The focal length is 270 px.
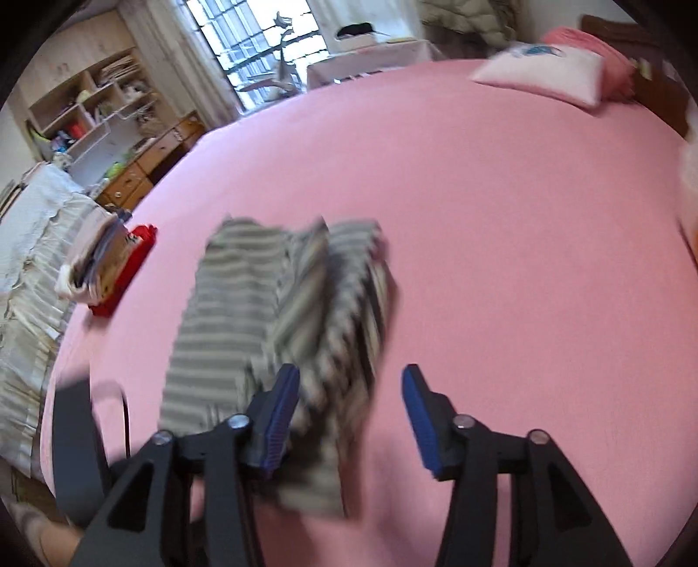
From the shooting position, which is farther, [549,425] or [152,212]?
[152,212]

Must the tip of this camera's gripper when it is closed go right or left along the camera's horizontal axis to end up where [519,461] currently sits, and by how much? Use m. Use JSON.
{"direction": "right", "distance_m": 0.050}

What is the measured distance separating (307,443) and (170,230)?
57.4 centimetres

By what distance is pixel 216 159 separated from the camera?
0.687 meters

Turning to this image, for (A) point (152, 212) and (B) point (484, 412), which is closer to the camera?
(B) point (484, 412)

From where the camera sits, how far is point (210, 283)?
277mm

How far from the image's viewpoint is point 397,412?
0.187 metres

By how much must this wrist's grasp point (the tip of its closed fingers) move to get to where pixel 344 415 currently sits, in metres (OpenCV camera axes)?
(-0.004, 0.048, 0.053)

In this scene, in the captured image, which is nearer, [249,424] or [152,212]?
[249,424]

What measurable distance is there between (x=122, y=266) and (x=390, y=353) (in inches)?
24.50

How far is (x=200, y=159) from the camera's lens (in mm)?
789

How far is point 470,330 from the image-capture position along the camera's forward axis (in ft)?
0.670

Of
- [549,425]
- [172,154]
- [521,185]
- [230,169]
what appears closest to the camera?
[549,425]

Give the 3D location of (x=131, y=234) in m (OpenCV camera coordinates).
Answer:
(-0.541, -0.160, 0.490)

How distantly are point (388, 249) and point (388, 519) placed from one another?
0.249 m

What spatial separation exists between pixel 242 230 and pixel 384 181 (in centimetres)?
20.0

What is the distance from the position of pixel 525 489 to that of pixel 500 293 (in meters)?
0.194

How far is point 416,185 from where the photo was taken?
0.321 metres

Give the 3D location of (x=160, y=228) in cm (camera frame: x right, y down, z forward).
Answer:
(-47.9, -18.0, 54.1)

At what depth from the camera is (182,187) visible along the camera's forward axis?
657 millimetres

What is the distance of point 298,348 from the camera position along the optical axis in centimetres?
17.8

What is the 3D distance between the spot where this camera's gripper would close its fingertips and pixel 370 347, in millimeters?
78

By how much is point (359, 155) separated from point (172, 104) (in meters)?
2.487

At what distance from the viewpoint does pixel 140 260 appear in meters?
0.488

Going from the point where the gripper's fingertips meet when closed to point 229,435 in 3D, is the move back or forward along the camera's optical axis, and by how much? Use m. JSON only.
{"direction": "back", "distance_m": 0.060}

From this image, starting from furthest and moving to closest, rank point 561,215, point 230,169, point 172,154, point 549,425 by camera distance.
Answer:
point 172,154 → point 230,169 → point 561,215 → point 549,425

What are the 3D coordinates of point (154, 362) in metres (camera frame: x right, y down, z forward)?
(-0.267, 0.087, 0.289)
